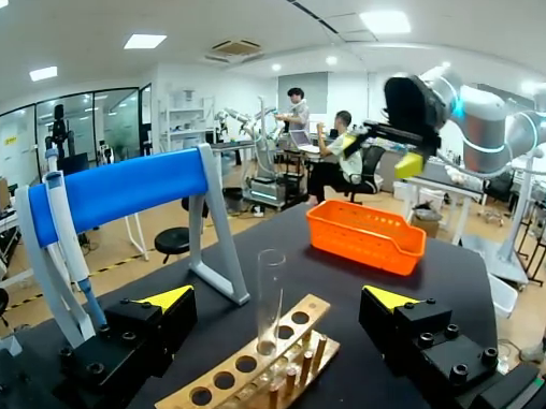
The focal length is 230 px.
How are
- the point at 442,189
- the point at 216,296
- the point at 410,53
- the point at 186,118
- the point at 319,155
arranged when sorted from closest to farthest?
the point at 216,296
the point at 442,189
the point at 319,155
the point at 410,53
the point at 186,118

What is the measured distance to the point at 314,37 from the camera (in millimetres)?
2976

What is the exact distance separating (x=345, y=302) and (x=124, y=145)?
6.063 m

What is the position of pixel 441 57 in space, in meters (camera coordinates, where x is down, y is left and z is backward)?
(-2.478, -2.798, -2.415)

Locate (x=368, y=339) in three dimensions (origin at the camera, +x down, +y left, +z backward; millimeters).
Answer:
(214, -150, -292)

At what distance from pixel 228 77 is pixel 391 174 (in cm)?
439.9

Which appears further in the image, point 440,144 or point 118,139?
point 118,139

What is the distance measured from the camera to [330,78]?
504.3 centimetres

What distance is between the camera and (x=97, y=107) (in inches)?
150.76

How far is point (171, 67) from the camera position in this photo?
3852 mm

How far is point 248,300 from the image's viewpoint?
38.9 centimetres

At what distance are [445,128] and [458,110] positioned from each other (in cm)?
493.0

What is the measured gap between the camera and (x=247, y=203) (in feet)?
10.038

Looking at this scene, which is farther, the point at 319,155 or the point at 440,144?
the point at 319,155

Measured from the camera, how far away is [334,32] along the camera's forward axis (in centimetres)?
269.2

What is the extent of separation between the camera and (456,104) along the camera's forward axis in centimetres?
30.4

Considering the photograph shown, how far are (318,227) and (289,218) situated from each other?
0.203m
